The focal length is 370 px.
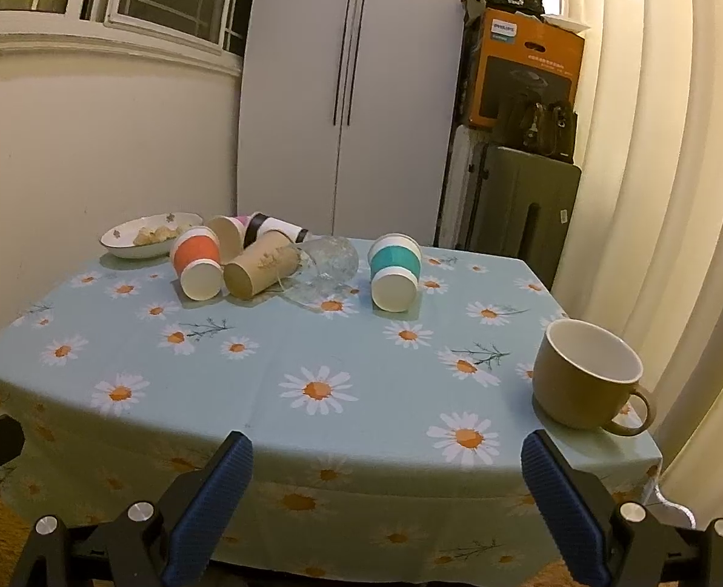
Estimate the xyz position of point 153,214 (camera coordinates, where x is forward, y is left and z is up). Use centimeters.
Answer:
(113.8, 72.4, 29.3)

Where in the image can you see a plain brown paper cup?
(259, 269)

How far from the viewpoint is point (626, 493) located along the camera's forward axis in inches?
9.72

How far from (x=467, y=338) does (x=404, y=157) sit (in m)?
1.425

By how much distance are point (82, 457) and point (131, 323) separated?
16.7 cm

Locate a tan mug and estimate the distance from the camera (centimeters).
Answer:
(586, 381), 24.4 centimeters

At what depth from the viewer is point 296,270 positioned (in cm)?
48.2

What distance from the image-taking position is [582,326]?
0.311 meters

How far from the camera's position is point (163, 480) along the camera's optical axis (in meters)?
0.277

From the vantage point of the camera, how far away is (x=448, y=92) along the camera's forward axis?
1502mm

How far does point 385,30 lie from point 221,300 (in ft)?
5.157

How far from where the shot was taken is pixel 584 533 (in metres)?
0.059

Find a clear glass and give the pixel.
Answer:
(329,265)

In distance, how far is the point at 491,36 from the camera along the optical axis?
1.133m

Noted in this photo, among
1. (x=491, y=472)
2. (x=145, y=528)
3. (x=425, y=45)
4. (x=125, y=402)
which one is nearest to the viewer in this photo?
(x=145, y=528)

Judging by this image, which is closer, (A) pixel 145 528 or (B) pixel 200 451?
(A) pixel 145 528

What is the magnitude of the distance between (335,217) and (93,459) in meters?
1.619

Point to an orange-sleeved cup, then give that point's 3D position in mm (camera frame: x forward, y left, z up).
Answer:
(197,262), at (418, 197, 41)

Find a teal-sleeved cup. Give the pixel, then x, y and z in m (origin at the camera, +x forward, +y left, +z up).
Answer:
(395, 272), at (0.426, -0.039, 0.024)

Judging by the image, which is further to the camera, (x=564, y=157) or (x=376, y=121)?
(x=376, y=121)

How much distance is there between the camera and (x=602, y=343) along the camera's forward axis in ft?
0.993

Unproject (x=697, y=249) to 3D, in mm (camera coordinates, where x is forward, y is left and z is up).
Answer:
(615, -796, 140)
